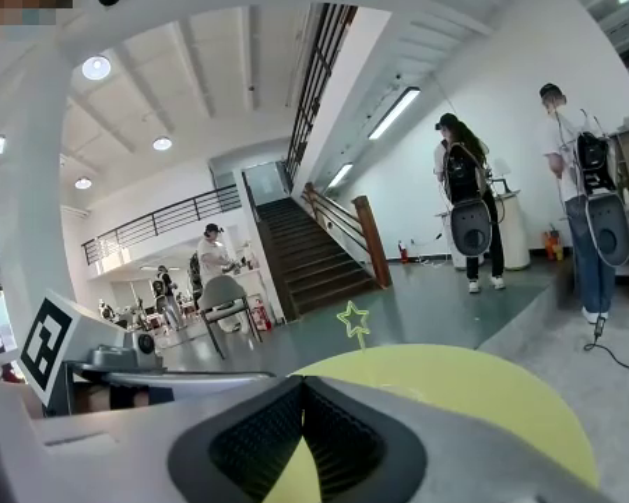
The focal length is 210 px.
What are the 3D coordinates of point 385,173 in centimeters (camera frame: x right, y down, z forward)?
(136.7, -152.4, 394.0)

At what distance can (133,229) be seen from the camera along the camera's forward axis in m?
5.596

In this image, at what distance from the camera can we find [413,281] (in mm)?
2535

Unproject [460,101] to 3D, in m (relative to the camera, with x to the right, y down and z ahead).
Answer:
(1.745, -1.849, 2.006)

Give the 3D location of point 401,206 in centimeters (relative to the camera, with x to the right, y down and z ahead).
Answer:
(162.4, -86.6, 378.5)

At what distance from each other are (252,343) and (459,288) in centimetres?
217.4

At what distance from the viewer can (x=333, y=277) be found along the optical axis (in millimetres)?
2982

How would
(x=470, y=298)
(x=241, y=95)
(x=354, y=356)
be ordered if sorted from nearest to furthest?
1. (x=354, y=356)
2. (x=470, y=298)
3. (x=241, y=95)

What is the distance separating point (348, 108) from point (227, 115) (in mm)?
6044

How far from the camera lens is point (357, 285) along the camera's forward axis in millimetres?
2765

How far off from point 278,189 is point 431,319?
265.56 inches

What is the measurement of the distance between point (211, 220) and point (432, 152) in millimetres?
5817

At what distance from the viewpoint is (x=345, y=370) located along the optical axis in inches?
17.98

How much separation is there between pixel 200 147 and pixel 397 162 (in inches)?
243.92

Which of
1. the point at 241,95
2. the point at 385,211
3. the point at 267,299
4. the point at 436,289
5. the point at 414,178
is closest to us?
the point at 436,289

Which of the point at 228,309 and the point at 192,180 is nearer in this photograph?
the point at 228,309

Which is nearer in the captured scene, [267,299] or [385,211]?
[267,299]

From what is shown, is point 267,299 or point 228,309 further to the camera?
point 267,299

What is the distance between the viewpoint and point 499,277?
4.943 feet

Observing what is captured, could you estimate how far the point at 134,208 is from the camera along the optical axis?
5.674 metres

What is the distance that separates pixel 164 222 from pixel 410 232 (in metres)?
6.857

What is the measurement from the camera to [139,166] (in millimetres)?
5713

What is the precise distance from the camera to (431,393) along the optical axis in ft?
0.965
